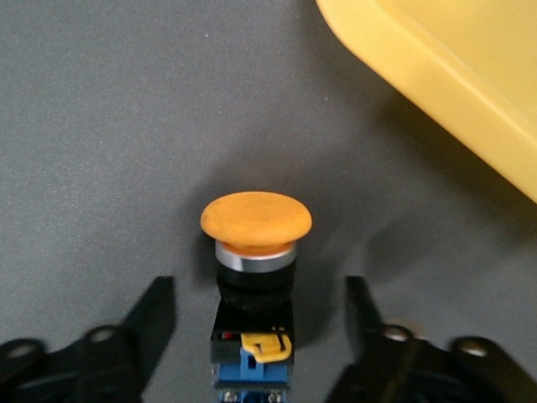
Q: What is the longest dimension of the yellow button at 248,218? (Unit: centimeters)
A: 3.7 centimeters
